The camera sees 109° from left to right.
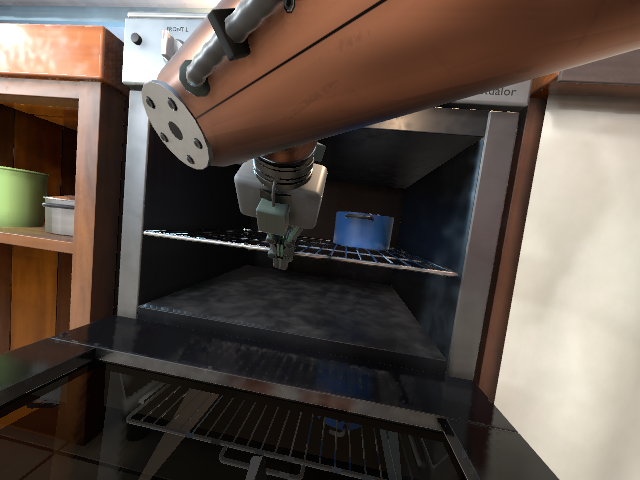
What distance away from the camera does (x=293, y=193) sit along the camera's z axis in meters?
0.24

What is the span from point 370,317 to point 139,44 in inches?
29.88

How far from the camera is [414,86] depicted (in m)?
0.06

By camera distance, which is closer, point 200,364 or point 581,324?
point 200,364

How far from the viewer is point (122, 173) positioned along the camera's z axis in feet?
1.68

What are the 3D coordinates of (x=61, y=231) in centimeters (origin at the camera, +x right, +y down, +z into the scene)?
(-62.2, -2.0, 54.7)

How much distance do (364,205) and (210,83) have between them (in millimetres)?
890

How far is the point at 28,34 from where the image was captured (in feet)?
1.48

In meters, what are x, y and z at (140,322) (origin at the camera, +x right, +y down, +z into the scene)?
(-0.368, 0.169, 0.465)

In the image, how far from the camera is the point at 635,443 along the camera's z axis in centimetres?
39.4

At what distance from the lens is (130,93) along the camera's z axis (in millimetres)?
464

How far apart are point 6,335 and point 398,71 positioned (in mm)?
1230

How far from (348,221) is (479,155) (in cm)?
33.7

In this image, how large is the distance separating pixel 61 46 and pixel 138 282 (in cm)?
48.6

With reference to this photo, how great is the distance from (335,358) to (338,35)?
1.486 feet

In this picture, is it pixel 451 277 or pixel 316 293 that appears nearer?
pixel 451 277

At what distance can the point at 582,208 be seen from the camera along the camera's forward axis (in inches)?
14.91

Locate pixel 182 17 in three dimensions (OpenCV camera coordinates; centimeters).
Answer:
(-26.0, -42.0, 42.9)

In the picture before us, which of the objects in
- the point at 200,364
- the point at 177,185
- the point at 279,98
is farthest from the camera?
the point at 177,185

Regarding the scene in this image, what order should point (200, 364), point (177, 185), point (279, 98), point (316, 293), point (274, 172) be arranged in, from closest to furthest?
1. point (279, 98)
2. point (274, 172)
3. point (200, 364)
4. point (177, 185)
5. point (316, 293)

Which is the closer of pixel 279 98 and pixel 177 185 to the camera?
pixel 279 98

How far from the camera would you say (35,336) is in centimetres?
77.3

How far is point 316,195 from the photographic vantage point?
0.781ft
